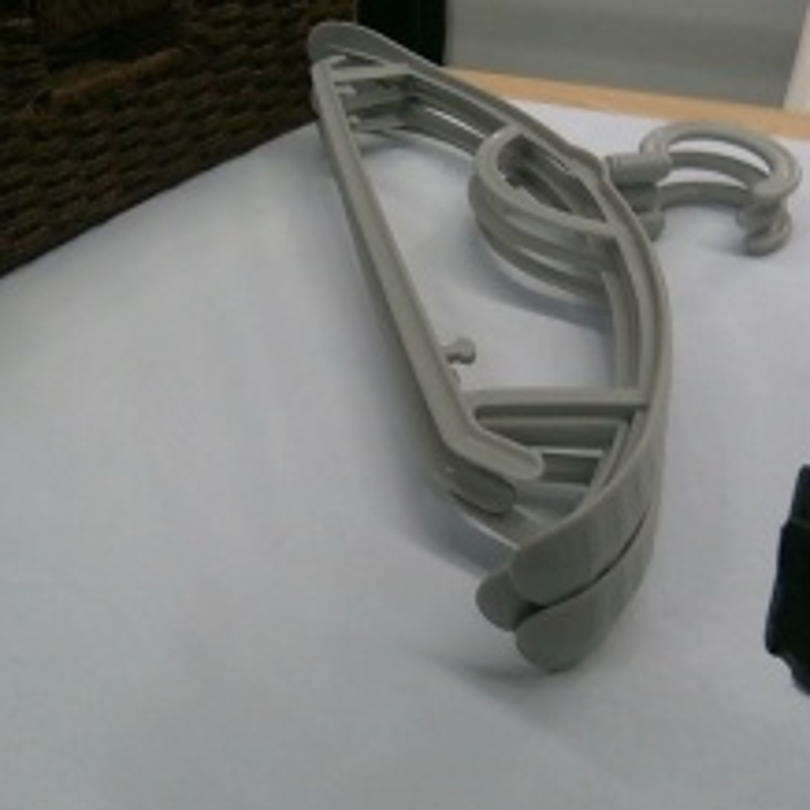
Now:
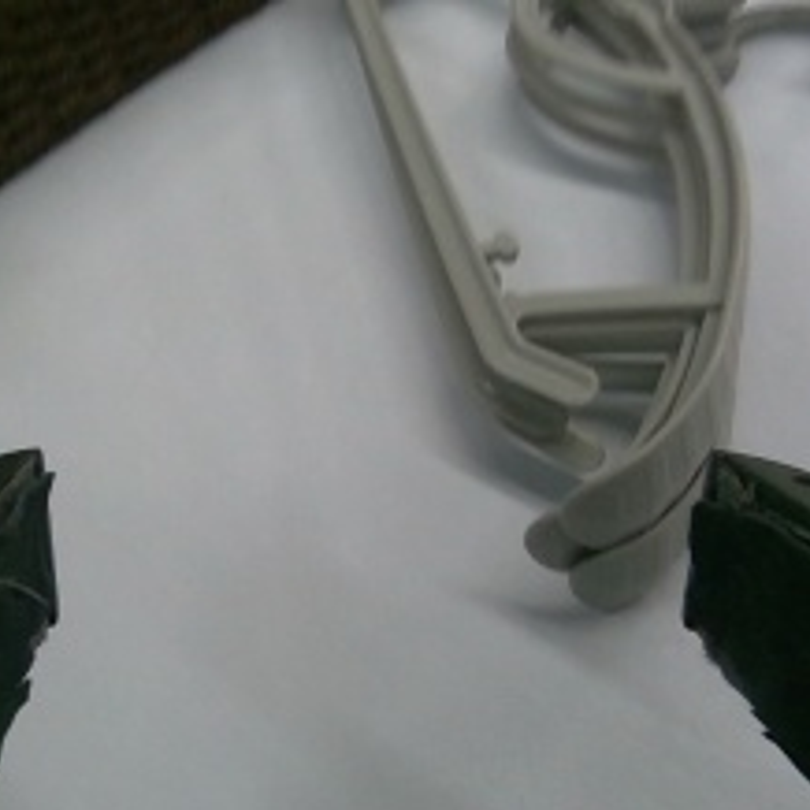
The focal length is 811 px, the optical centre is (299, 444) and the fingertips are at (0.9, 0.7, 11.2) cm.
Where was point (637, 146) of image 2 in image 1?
[579, 283]
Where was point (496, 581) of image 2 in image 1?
[445, 643]
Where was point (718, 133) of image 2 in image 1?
[646, 271]
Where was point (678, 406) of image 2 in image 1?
[614, 476]
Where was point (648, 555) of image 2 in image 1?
[586, 616]
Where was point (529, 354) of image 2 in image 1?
[484, 438]
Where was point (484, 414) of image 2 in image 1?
[441, 497]
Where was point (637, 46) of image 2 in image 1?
[579, 202]
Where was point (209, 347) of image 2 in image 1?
[187, 428]
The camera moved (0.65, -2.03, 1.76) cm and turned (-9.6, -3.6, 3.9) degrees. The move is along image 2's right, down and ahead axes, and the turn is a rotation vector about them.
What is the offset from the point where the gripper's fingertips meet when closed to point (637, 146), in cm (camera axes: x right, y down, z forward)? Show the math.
In image 1: (579, 283)
Lens distortion: small
Without the rotation = (579, 283) rotated by (9.6, 3.6, -3.9) degrees = (636, 107)
Shift in y = 107 − 146 = -39 px
Pixels from centre = 107 − 444 = -337 px
Depth = (focal length × move down − pixels from centre × move ahead) ÷ shift = (811 × (-2.03) − (-337) × 1.76) ÷ (-39) = (-1646.33 − (-593.12)) ÷ (-39) = -1053.21 ÷ (-39) = 27.0 cm
Right of the camera = (x − centre x) × depth ÷ focal length = (637 − 299) × 27.0 ÷ 811 = 11.3 cm
Down from the camera = (y − centre y) × depth ÷ focal length = (146 − 444) × 27.0 ÷ 811 = -9.9 cm
From the fingertips = (right, down, depth) − fingertips = (11.3, -9.9, 27.0) − (0.9, 0.7, 11.2) = (10.4, -10.6, 15.8) cm
Would the fingertips close on that exact spot? no
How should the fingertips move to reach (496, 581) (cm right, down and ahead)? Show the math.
In image 1: (445, 643)
Lens distortion: small
Without the rotation = (445, 643) rotated by (9.6, 3.6, -3.9) degrees = (502, 493)
Shift in y = 493 − 581 = -88 px
Pixels from centre = 493 − 444 = 49 px
Depth = (focal length × move down − pixels from centre × move ahead) ÷ shift = (811 × (-2.03) − 49 × 1.76) ÷ (-88) = (-1646.33 − 86.24) ÷ (-88) = -1732.57 ÷ (-88) = 19.7 cm
Right of the camera = (x − centre x) × depth ÷ focal length = (496 − 299) × 19.7 ÷ 811 = 4.8 cm
Down from the camera = (y − centre y) × depth ÷ focal length = (581 − 444) × 19.7 ÷ 811 = 3.3 cm
From the fingertips = (right, down, depth) − fingertips = (4.8, 3.3, 19.7) − (0.9, 0.7, 11.2) = (3.9, 2.6, 8.5) cm
Would the fingertips close on that exact spot? no
